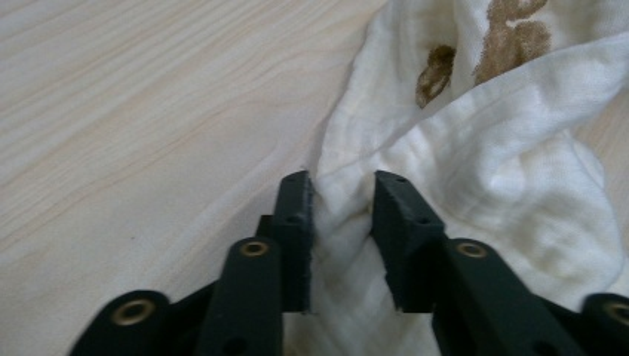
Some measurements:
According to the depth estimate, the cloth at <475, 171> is 9 centimeters from the camera.
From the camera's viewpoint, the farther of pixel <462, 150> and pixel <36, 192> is pixel <36, 192>.
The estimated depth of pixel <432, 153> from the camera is 10 centimeters.
